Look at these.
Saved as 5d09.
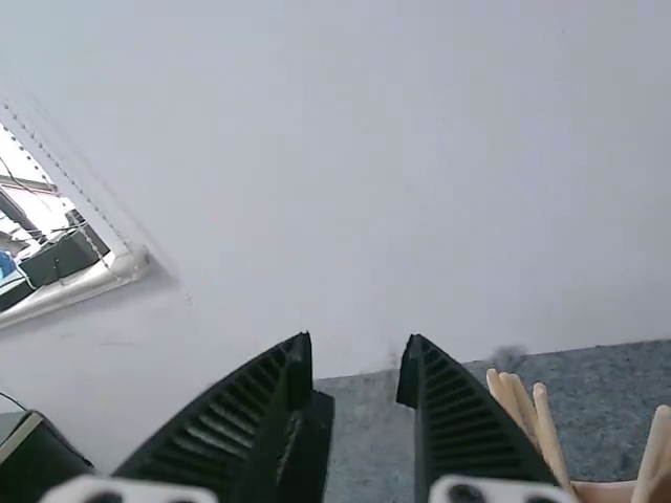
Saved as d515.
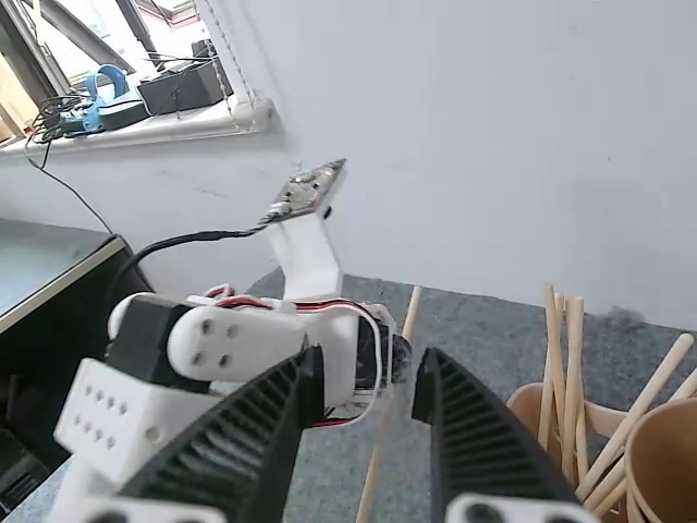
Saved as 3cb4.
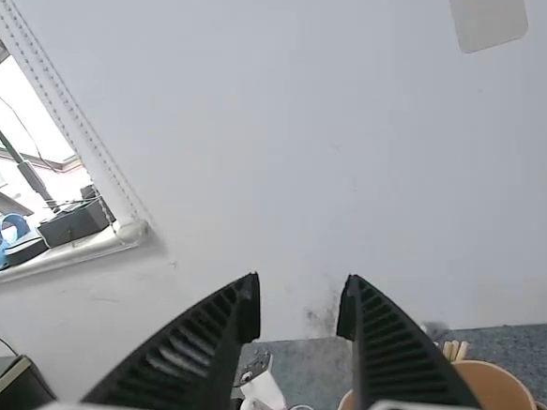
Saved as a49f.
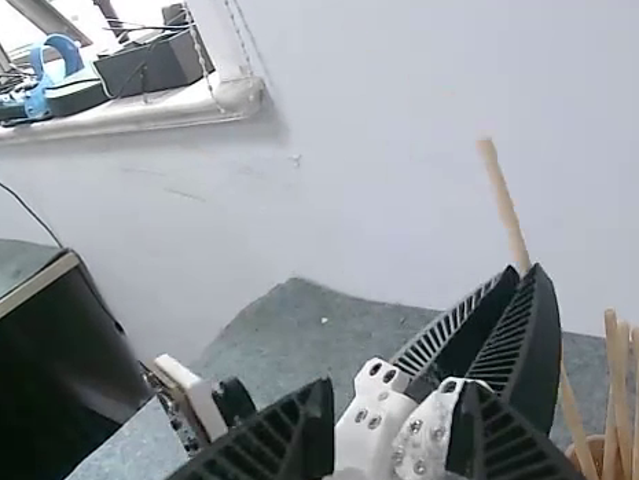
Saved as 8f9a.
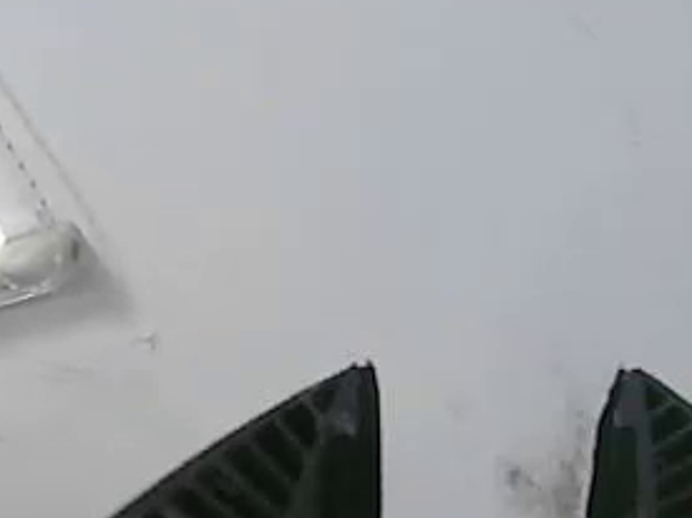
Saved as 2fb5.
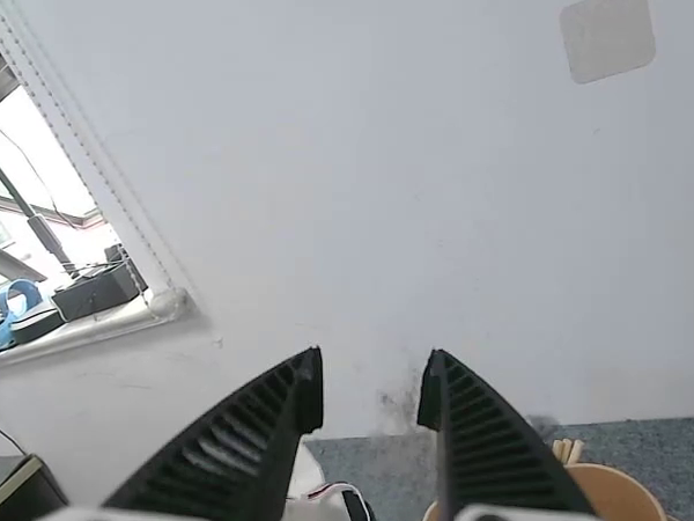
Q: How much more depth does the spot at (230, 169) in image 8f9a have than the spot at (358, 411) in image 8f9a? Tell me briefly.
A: Something like 19.6 inches.
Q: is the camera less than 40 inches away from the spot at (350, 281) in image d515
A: yes
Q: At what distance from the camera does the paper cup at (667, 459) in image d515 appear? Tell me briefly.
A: Depth: 8.8 inches.
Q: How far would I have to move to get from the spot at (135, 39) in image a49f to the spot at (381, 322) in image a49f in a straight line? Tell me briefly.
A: Just about 17.3 inches.
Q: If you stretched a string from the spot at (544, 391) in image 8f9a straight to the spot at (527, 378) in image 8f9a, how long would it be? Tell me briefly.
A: Close to 0.5 inches.
